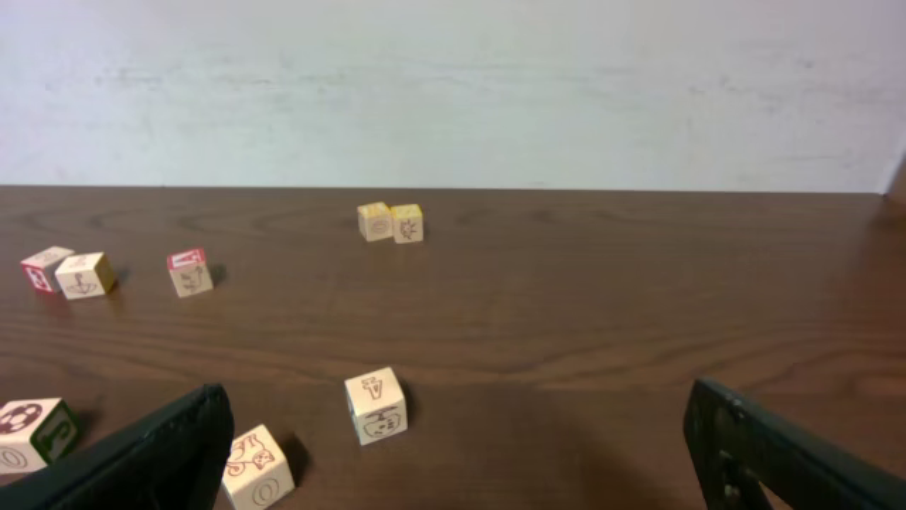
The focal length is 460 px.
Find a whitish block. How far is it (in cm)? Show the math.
Pixel: (375, 398)
Edge pixels: (367, 375), (387, 437)
Size in the image = sqrt((387 - 367)**2 + (437 - 375)**2) = 65 px
True size ~ 4.0 cm
Depth = focal length * true size / size in the image = 460 * 4.0 / 65 = 28.3 cm
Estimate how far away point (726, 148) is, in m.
0.54
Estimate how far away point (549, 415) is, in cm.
29.6
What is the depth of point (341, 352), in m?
0.35
